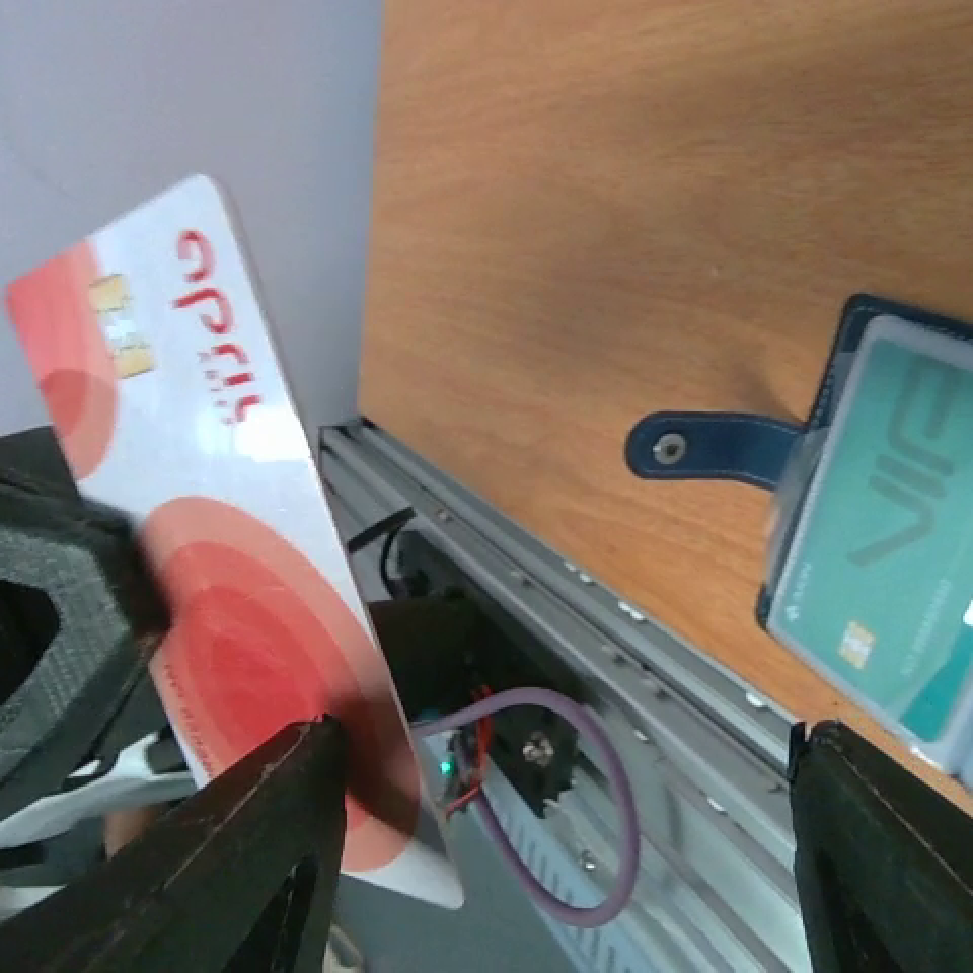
Exercise: find the lateral displacement from the fingertips to the teal card at pixel (935,487). The lateral move that lines the hand up with the teal card at pixel (935,487) is 3.3 inches right.
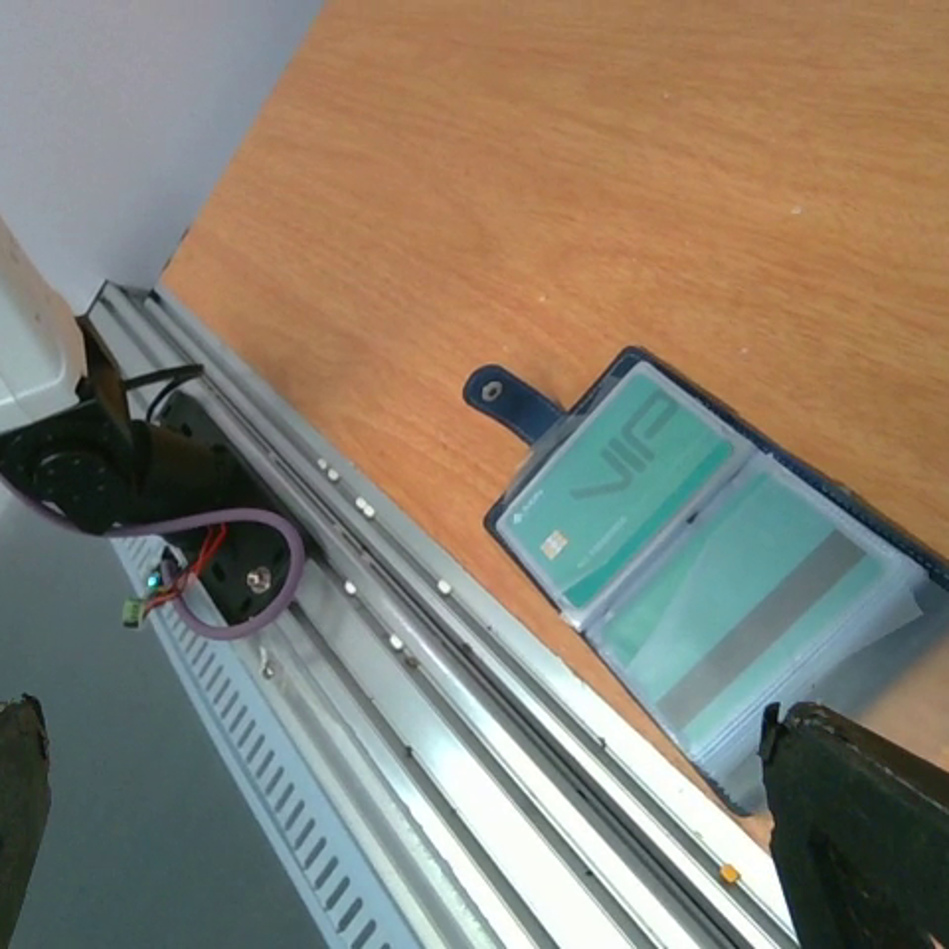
Exercise: find the lateral displacement from the fingertips to the teal credit card at pixel (647,455). The lateral move that lines the hand up with the teal credit card at pixel (647,455) is 3.7 inches right.
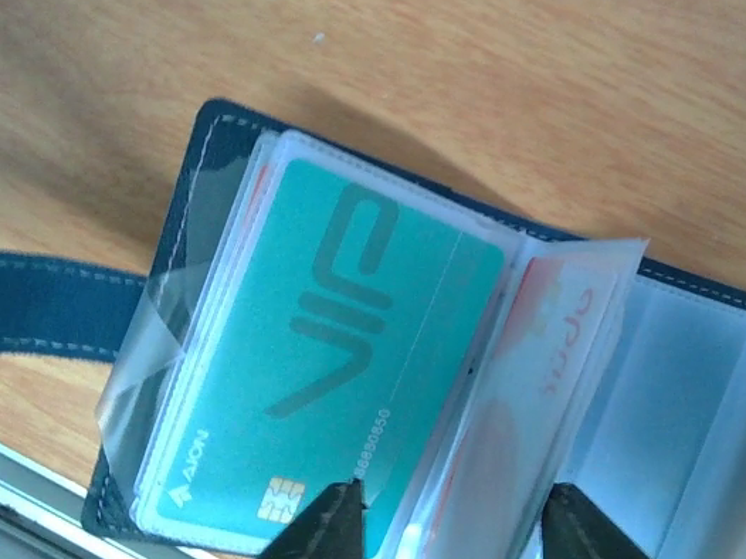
Exercise: find the lateral displacement from the fingertips to the teal credit card. The lateral move that lines the hand up with the teal credit card is 1.2 inches left.
